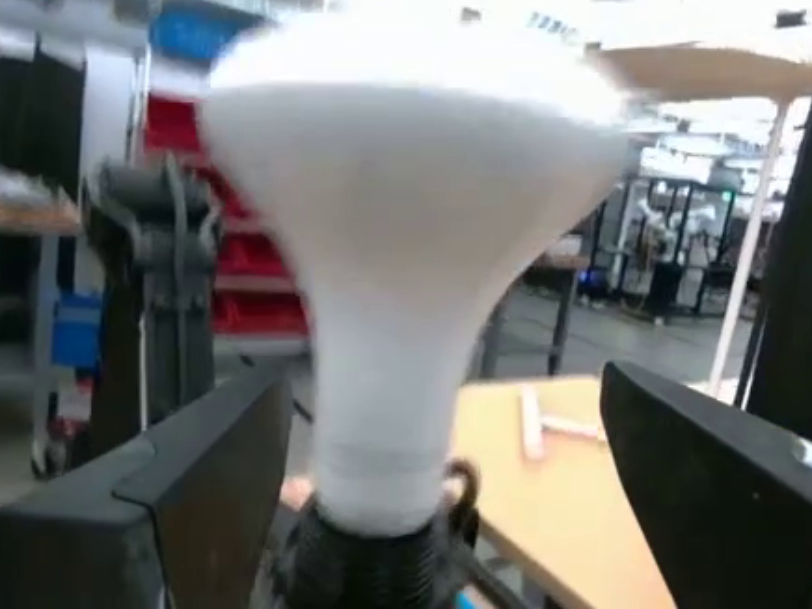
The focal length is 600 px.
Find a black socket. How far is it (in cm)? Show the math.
Pixel: (360, 563)
Endpoints: (293, 554), (449, 554)
Size in pixels = 449 - 293 = 156 px
Real size ≈ 3.6 cm
Distance = focal length * real size / size in pixels = 600 * 3.6 / 156 = 13.8 cm
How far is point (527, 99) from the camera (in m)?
0.098
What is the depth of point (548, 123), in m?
0.100
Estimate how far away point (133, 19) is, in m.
4.205
